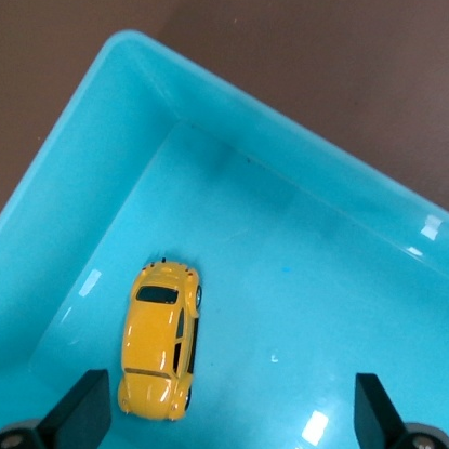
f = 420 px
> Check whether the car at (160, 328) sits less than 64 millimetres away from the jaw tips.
No
